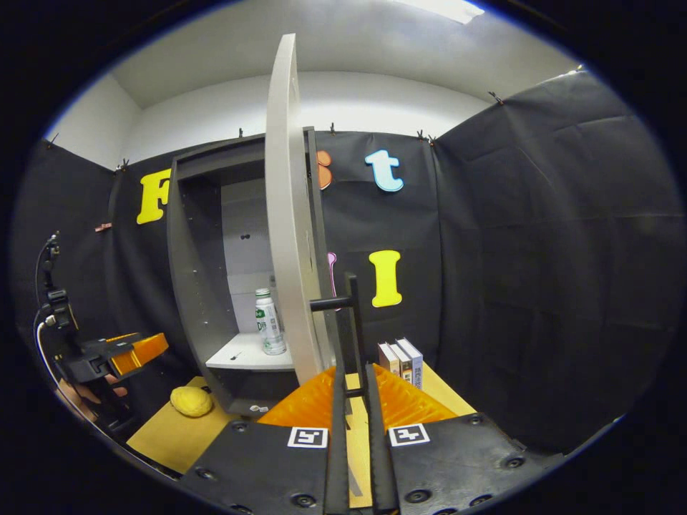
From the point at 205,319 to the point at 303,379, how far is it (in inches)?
21.64

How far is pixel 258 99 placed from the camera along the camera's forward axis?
41.87 inches

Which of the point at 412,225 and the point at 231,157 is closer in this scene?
the point at 231,157

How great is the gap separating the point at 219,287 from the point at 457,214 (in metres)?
1.104

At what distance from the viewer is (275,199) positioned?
119mm

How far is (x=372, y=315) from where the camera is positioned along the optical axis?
3.637 ft

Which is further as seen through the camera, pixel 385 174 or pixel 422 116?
pixel 422 116

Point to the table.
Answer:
(174, 437)

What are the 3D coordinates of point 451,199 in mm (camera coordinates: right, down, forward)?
(562, -349, 1069)

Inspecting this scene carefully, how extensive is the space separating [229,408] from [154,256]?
0.777m

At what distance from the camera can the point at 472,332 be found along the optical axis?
3.064ft

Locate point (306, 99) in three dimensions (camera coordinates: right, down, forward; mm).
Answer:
(-255, -1214, 1188)

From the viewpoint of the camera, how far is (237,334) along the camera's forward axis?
0.697 meters

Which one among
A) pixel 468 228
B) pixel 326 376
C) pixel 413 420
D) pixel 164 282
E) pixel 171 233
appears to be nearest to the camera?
pixel 413 420

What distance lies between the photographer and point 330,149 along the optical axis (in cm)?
108.5

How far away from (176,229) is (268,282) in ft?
1.237

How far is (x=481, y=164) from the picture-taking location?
2.654 ft

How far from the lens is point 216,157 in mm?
452
